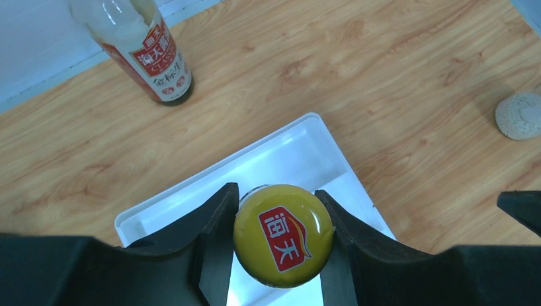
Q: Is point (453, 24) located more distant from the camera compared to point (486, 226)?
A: Yes
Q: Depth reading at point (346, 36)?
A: Approximately 421 mm
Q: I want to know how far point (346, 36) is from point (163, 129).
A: Approximately 295 mm
